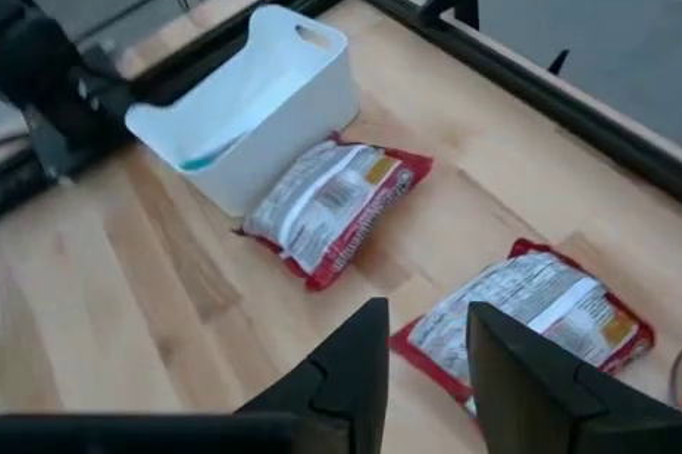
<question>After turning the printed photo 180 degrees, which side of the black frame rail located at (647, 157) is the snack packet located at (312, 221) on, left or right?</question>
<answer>Right.</answer>
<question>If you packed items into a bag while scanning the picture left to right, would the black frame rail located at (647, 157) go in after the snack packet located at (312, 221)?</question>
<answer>Yes.</answer>
